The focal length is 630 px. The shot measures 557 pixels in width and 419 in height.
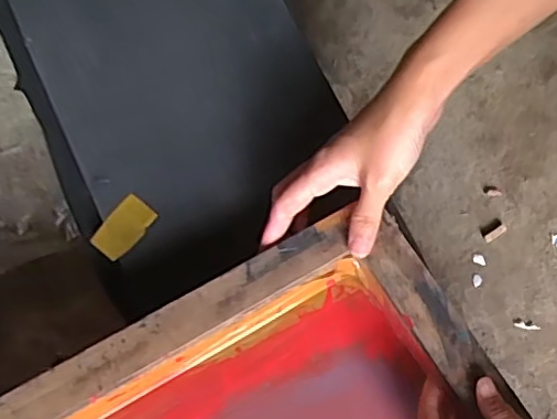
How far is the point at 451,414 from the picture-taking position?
379mm

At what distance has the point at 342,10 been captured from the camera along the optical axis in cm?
61.2

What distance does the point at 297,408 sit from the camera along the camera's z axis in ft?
1.347

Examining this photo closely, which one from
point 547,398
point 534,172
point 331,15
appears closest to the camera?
point 547,398

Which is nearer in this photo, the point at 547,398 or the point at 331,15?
the point at 547,398

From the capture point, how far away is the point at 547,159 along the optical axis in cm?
52.1

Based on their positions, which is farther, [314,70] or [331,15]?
[331,15]

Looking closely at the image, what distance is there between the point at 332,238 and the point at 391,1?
0.291 m

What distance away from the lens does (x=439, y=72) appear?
36.8 centimetres

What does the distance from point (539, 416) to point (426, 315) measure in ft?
0.509

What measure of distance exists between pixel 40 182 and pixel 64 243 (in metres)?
0.062

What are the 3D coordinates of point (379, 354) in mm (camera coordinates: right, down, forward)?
(68, 98, 417)

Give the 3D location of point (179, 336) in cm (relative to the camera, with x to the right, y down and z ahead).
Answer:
(-5.9, 7.9, 40.2)

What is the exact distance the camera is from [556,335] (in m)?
0.467

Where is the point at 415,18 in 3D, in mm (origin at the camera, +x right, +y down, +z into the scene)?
(128, -173, 596)

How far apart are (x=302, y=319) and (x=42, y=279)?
9.02 inches

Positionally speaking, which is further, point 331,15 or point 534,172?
point 331,15

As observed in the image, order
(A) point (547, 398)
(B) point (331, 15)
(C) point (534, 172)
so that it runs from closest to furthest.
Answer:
(A) point (547, 398), (C) point (534, 172), (B) point (331, 15)

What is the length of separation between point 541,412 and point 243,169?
297mm

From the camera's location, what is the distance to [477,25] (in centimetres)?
35.5

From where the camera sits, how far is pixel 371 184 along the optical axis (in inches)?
15.23

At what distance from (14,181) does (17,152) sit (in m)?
0.026

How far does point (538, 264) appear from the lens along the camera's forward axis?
495 mm
